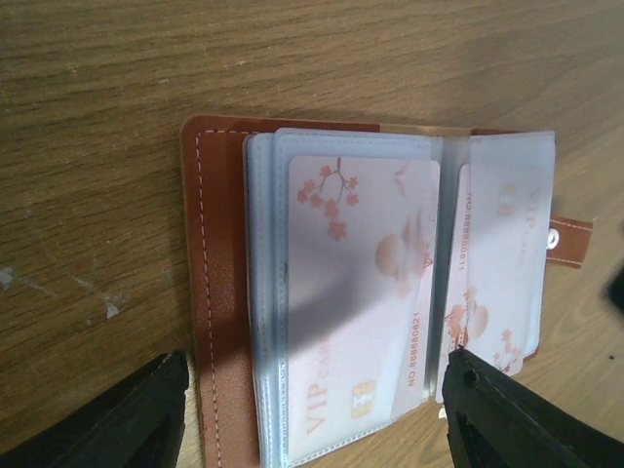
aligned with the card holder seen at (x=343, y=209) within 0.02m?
No

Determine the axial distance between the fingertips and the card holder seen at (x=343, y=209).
26mm

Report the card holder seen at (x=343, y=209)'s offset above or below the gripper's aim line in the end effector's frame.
34mm up

